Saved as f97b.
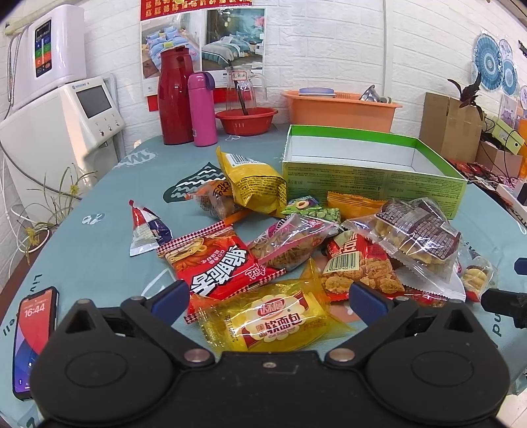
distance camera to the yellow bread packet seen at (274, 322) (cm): 15.4
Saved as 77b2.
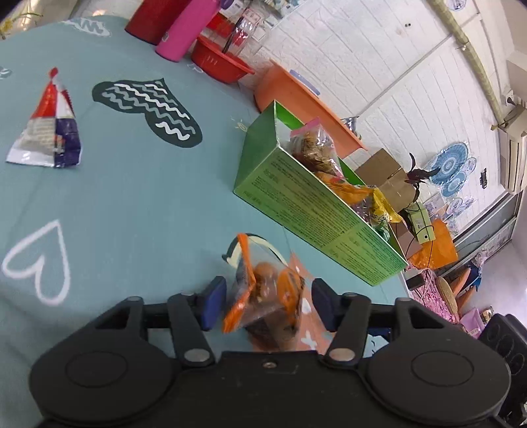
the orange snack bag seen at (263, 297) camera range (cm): 13.8
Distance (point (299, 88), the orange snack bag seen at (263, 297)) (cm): 45.7
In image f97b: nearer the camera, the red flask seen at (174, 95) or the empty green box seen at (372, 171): empty green box
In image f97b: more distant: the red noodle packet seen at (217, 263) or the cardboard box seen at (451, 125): cardboard box
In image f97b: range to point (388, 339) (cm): 6.5
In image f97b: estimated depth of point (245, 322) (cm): 15.4
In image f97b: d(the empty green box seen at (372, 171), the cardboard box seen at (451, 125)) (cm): 73.6
